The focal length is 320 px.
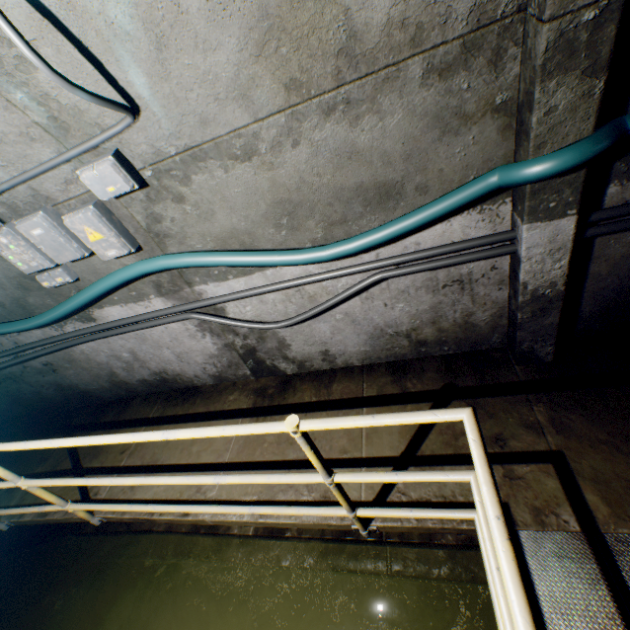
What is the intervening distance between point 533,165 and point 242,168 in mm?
1613

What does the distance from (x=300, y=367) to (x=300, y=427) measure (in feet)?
6.44

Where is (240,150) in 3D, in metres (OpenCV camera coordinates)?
(-0.45, -0.99, 1.91)

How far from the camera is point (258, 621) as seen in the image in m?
2.69

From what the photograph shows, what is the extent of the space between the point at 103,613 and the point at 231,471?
2.18m

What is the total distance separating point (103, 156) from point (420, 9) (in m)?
1.88

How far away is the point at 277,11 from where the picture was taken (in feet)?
4.53

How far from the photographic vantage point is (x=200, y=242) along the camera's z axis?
2431 millimetres

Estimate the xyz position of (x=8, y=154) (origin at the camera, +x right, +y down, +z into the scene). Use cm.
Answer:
(-191, -100, 196)

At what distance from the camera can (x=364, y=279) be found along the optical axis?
7.81 feet

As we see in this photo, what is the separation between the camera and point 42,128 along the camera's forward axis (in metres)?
1.82

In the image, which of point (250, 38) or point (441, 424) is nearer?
point (250, 38)

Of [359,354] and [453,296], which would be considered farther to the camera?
[359,354]

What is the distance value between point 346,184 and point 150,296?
204 cm

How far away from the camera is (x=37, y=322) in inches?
121

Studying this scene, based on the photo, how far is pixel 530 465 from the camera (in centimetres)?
203

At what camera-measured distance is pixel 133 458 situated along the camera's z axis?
10.6ft

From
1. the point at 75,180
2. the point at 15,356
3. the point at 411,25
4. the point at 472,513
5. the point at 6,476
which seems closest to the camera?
the point at 411,25

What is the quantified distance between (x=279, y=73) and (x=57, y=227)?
195cm

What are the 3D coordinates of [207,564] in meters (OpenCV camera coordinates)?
(-1.08, 2.50, 3.17)

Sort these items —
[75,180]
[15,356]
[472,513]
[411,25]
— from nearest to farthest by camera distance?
1. [411,25]
2. [472,513]
3. [75,180]
4. [15,356]

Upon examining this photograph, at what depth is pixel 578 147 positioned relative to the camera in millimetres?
1483
